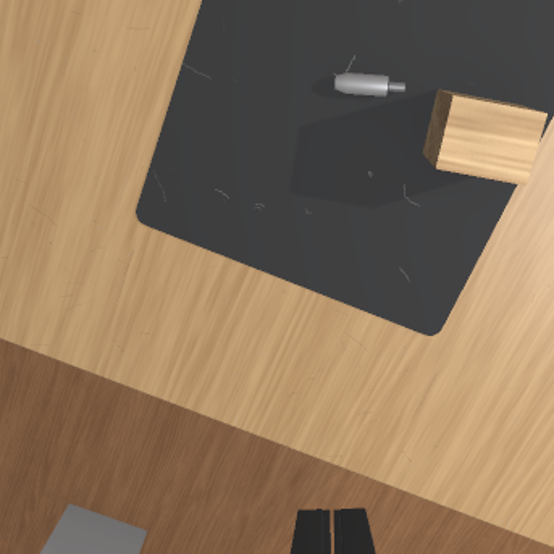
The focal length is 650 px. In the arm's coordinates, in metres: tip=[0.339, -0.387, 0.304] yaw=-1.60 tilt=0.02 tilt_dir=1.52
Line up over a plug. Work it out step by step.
Plug: at (367, 84)
Where the gripper would land: (333, 236)
Error right in the picture ≈ 0.021 m
Error up in the picture ≈ 0.095 m
Picture right, in the arm's axes = (cos(yaw), sin(yaw)) = (cos(-1.60), sin(-1.60)) = (-0.029, -1.000)
Picture up, in the arm's axes = (-sin(yaw), cos(yaw)) = (1.000, -0.029)
Move = error right × picture right + error up × picture up = 0.021 × (-0.029, -1.000) + 0.095 × (1.000, -0.029) = (0.094, -0.024) m
Target = tip + move = (0.339, -0.387) + (0.094, -0.024) = (0.433, -0.411) m
Length of the move = √(0.094² + (-0.024)²) = 0.097 m
Lined up before moving (within 0.02 m)? 0.097 ≥ 0.02, so no
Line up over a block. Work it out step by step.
Block: at (483, 138)
Where the gripper would land: (333, 236)
Error right in the picture ≈ 0.082 m
Error up in the picture ≈ 0.068 m
Picture right, in the arm's axes = (cos(yaw), sin(yaw)) = (cos(-1.60), sin(-1.60)) = (-0.029, -1.000)
Picture up, in the arm's axes = (-sin(yaw), cos(yaw)) = (1.000, -0.029)
Move = error right × picture right + error up × picture up = 0.082 × (-0.029, -1.000) + 0.068 × (1.000, -0.029) = (0.066, -0.084) m
Target = tip + move = (0.339, -0.387) + (0.066, -0.084) = (0.405, -0.471) m
Length of the move = √(0.066² + (-0.084)²) = 0.107 m
Lined up before moving (within 0.02 m)? 0.107 ≥ 0.02, so no
